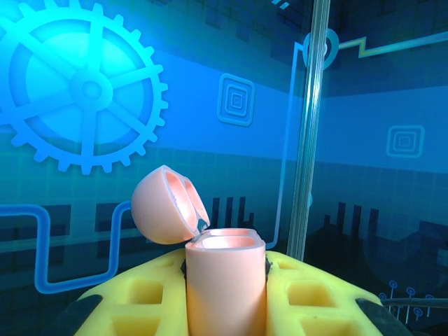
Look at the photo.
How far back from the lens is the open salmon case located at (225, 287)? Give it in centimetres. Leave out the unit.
6

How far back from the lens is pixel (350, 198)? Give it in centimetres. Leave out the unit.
74

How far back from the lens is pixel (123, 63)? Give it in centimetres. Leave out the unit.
50

